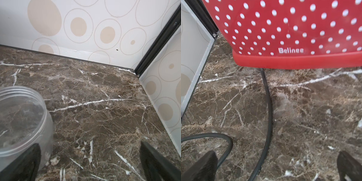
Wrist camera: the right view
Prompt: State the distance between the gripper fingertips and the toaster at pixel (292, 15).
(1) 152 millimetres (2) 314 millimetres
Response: (1) 152 millimetres

